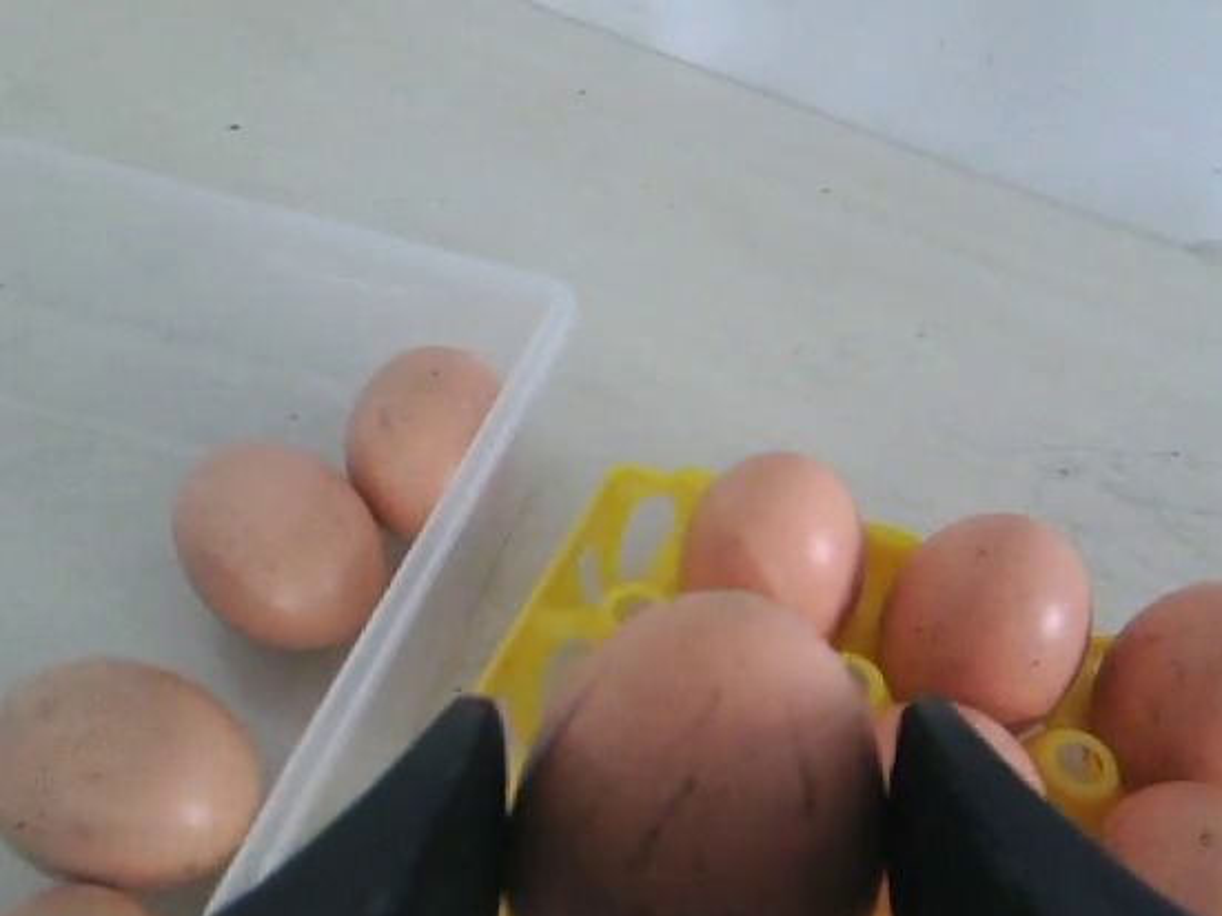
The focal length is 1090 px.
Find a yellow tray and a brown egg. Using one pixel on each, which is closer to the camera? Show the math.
Yellow tray: pixel (588, 586), depth ~ 25.4 cm
Brown egg: pixel (697, 848), depth ~ 9.9 cm
Compare the depths: 9.9 < 25.4
Closer to the camera: brown egg
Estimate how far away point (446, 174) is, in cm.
41.8
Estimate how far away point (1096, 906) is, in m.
0.079
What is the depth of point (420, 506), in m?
0.263
